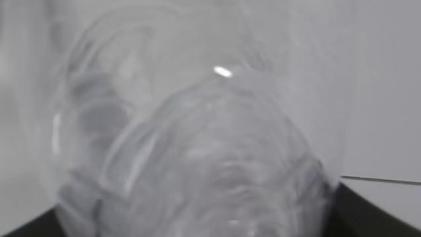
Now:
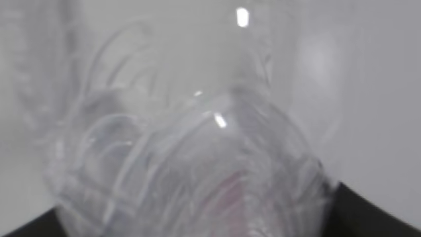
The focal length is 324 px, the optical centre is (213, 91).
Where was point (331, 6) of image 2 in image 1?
out of view
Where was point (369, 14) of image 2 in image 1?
out of view
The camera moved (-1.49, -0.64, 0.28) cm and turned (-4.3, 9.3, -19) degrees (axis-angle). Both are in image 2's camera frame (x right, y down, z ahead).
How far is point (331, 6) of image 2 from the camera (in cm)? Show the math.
Same point in image 1: out of view, so can't triangulate
Estimated depth ≈ 33.9 cm
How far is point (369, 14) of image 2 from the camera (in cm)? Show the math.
Same point in image 1: out of view, so can't triangulate
Estimated depth ≈ 33.1 cm
